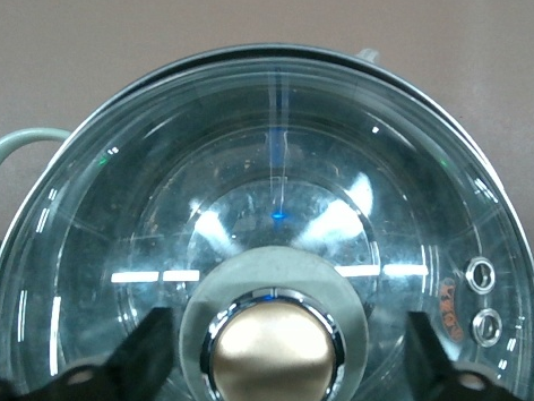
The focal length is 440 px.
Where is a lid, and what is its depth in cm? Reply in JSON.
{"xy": [111, 227], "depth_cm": 21.1}
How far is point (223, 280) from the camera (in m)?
0.153
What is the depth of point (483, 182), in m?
0.184
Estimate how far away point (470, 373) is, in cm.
11.1
